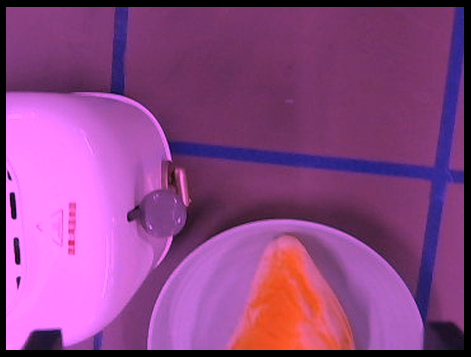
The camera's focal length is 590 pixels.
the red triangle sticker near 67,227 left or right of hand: Left
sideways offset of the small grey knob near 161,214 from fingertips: 1 inch left
